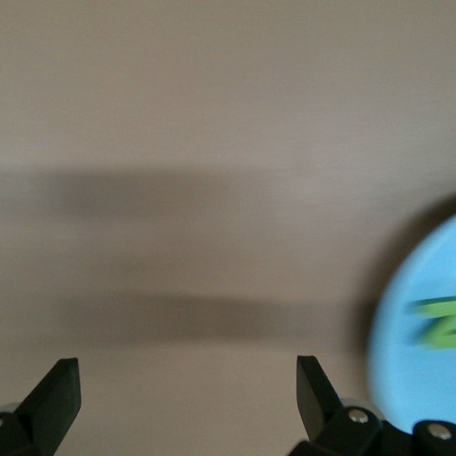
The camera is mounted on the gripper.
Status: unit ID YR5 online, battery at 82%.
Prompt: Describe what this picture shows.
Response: Two black gripper fingers reach in from the bottom over a plain greyish-beige surface with blurry shadows, and a round light-blue object with a green marking is partly visible at the right.

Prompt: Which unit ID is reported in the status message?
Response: The reported unit ID is YR5.

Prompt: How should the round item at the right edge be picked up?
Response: Gently, by its rim

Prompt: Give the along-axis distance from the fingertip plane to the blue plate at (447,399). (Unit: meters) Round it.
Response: approximately 0.05 meters

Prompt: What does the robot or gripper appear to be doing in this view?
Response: The open gripper seems to be over a plain surface near a round object, perhaps about to reach for something.

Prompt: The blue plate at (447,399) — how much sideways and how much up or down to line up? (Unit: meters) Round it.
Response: 0.16 meters to the right; 0.05 meters down

